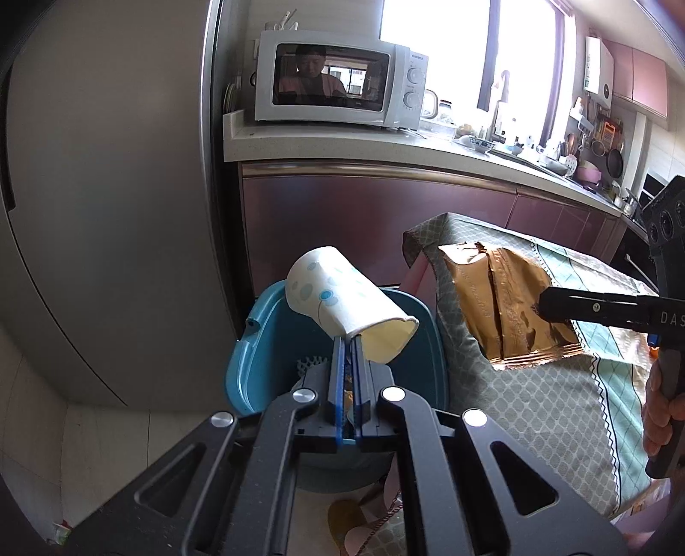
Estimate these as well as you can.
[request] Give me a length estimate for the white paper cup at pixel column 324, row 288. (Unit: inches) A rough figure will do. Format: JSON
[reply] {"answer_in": 4}
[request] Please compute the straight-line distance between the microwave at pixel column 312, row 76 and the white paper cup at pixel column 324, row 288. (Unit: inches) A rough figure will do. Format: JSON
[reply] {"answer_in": 23}
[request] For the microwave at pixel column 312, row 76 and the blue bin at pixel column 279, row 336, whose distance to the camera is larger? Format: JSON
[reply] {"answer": "microwave"}
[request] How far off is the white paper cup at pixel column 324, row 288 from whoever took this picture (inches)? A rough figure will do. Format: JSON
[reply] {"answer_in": 6}
